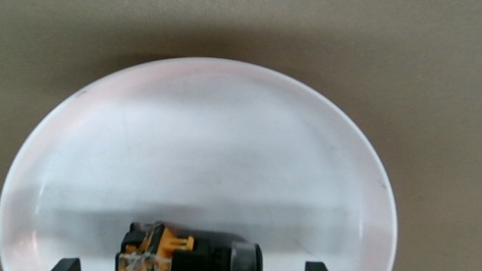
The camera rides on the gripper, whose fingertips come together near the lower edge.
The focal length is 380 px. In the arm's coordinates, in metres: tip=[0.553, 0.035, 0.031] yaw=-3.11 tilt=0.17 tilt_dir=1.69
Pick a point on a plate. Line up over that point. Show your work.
Plate: pixel (204, 144)
Spot straight below the gripper: (196, 261)
Offset right in the image ≈ 0.005 m
Offset up in the image ≈ 0.048 m
Image right, in the arm's axes = (cos(yaw), sin(yaw)) = (cos(-3.11), sin(-3.11)) = (-1.000, -0.032)
Image up, in the arm's axes = (-sin(yaw), cos(yaw)) = (0.032, -1.000)
Move = offset right × image right + offset up × image up = 0.005 × (-1.000, -0.032) + 0.048 × (0.032, -1.000) = (-0.003, -0.048) m
Target = tip + move = (0.553, 0.035) + (-0.003, -0.048) = (0.550, -0.013) m
Distance to move = √((-0.003)² + (-0.048)²) = 0.048 m
Lined up already (within 0.02 m)? 0.048 ≥ 0.02, so no
